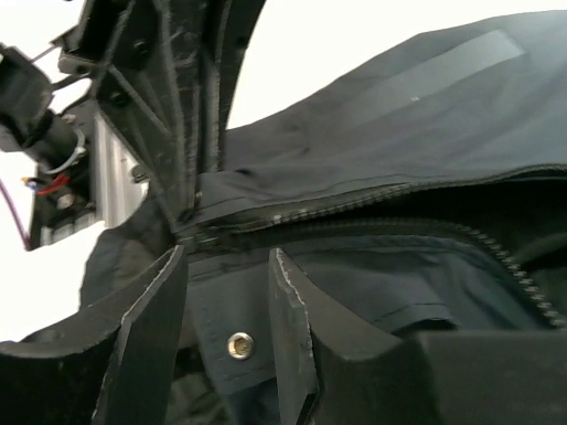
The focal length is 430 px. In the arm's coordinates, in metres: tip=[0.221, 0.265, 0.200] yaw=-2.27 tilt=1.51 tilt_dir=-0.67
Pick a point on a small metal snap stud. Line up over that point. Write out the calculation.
Small metal snap stud: pixel (239, 344)
Going straight down, the gripper lands at: (341, 383)
Gap right in the image ~ -0.016 m
Gap up in the image ~ -0.014 m (measured in the arm's xy plane; from this camera angle, the point appears above the landing spot)
Image right, in the arm's axes = (cos(yaw), sin(yaw)) = (cos(-2.27), sin(-2.27)) = (-0.644, -0.765)
Image up, in the arm's axes = (-sin(yaw), cos(yaw)) = (0.765, -0.644)
Move = gap right * image right + gap up * image up = -0.016 * (-0.644, -0.765) + (-0.014) * (0.765, -0.644) = (0.000, 0.021) m
New position = tip + move = (0.221, 0.265) + (0.000, 0.021) = (0.221, 0.286) m
Distance to move = sqrt(0.000**2 + 0.021**2) = 0.021 m
Lined up before the move (within 0.02 m)? 0.021 >= 0.02, so no
